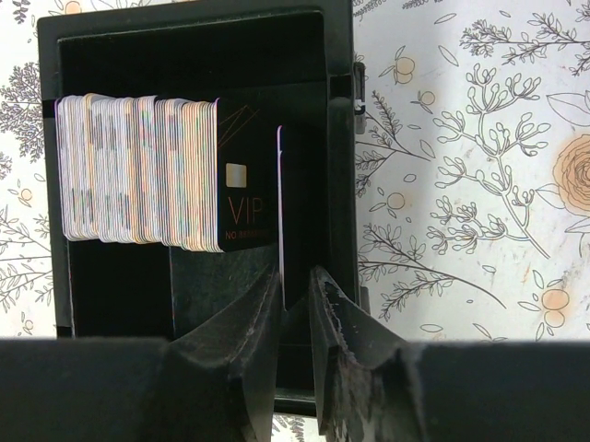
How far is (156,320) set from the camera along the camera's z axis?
0.699 feet

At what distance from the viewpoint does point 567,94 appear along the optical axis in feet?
0.632

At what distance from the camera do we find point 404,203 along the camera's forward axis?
209 mm

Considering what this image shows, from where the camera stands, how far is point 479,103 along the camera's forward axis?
7.86 inches

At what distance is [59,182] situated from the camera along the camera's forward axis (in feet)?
0.501

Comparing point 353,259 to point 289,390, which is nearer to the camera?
point 353,259

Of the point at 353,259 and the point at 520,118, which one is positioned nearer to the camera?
the point at 353,259

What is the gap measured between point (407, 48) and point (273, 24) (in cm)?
9.3

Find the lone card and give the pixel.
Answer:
(280, 184)

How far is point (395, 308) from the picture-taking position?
0.213 m

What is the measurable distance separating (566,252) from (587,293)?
0.023 m

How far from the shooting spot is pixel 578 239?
196 millimetres

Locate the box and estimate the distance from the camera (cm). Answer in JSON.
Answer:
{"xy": [198, 22], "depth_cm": 14.1}

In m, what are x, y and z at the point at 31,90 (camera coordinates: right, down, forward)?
(-0.160, -0.079, 0.241)

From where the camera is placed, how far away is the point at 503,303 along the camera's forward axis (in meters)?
0.204

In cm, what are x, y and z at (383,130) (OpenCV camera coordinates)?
(4.6, -4.7, 20.8)

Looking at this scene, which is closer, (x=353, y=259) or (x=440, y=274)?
(x=353, y=259)

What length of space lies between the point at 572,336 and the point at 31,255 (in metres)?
0.312

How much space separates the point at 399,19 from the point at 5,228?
265 mm
